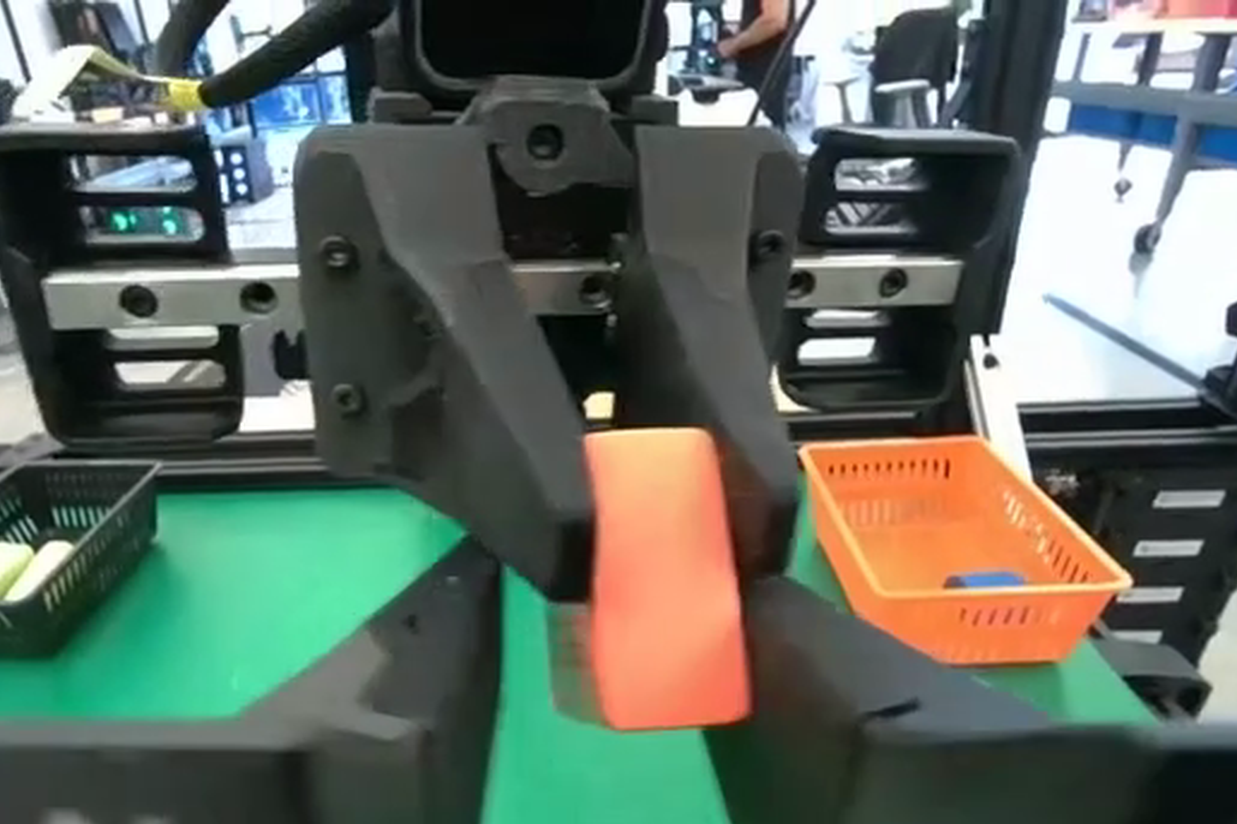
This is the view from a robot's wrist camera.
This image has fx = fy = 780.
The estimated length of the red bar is 3.1 centimetres.
